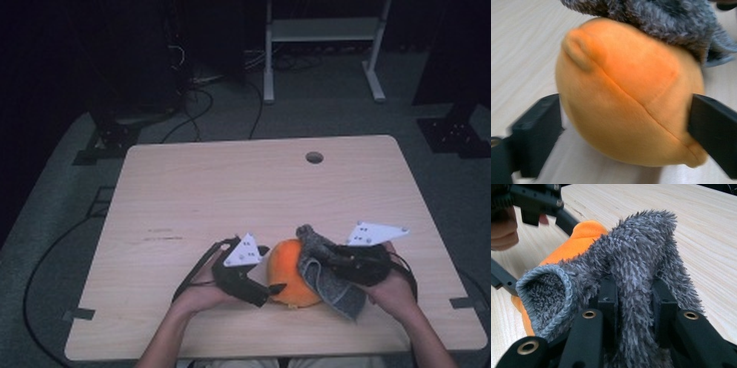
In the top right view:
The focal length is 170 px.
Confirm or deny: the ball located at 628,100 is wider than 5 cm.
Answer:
Yep.
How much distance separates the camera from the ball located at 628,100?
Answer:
Maybe 92 mm.
